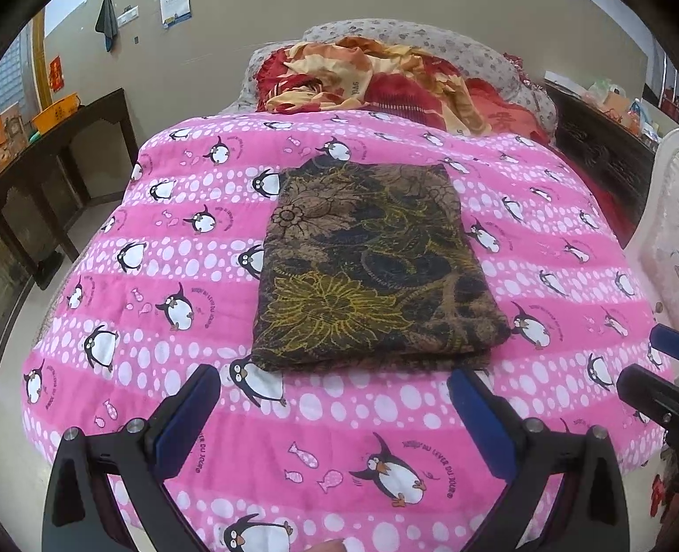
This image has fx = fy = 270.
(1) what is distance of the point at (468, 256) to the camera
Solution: 0.257 meters.
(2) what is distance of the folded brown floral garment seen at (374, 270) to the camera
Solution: 0.244 meters.
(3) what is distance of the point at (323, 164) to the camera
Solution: 0.358 meters.
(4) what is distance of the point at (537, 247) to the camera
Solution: 0.325 meters.
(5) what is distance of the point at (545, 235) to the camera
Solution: 0.345 meters.
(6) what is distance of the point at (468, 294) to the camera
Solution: 0.217 meters.
